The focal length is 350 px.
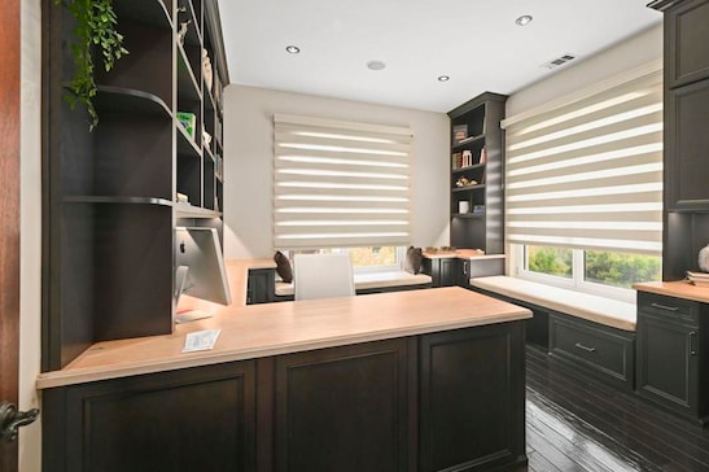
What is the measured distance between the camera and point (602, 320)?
8.82ft

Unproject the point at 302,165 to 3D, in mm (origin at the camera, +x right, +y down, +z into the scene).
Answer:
(-633, -886, 4437)

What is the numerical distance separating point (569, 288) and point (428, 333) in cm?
287

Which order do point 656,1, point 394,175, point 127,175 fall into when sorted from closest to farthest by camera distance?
point 127,175 → point 656,1 → point 394,175

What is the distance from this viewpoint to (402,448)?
1.59 m

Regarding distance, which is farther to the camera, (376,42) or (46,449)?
(376,42)

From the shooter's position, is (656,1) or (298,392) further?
(656,1)

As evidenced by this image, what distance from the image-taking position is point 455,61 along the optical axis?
136 inches

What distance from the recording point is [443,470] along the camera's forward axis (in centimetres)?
166

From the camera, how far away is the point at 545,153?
12.3ft

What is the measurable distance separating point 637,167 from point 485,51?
1.70 m

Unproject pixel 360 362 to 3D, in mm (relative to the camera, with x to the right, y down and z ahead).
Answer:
(33, 542, 1515)

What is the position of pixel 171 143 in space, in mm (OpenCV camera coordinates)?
(-744, -381, 1494)

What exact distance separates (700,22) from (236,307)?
3.56 metres

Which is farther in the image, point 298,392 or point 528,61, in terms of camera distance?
point 528,61

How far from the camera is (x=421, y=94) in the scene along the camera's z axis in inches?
171

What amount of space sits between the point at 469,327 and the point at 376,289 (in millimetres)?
2550

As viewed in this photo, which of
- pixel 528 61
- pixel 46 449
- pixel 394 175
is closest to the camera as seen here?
pixel 46 449

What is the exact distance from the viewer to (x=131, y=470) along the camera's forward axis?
4.11 ft

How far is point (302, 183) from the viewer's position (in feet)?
14.6

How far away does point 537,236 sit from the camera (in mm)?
3891

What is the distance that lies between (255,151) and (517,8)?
307 cm

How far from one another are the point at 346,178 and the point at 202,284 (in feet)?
9.93
